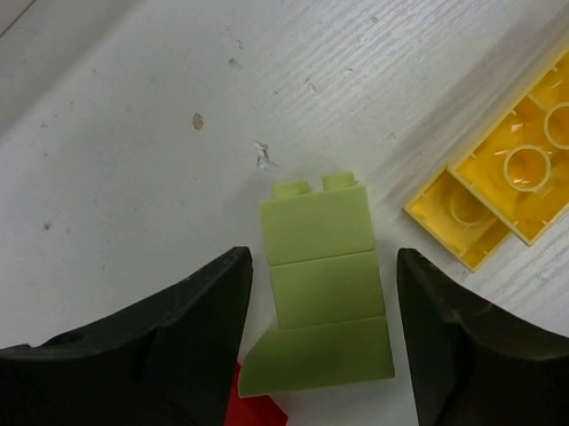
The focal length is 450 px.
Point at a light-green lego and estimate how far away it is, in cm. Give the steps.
Location: (322, 294)
Endpoints: (274, 299), (379, 283)
Size in the image = √((379 − 274)² + (299 − 283)²) = 106 px
Real size ≈ 3.0 cm
Distance from the camera = focal length × real size / size in the image = 450 × 3.0 / 106 = 12.7 cm
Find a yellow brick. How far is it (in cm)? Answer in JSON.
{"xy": [556, 134], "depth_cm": 12.3}
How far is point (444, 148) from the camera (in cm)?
15.4
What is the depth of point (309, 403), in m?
0.16
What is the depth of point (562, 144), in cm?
12.3
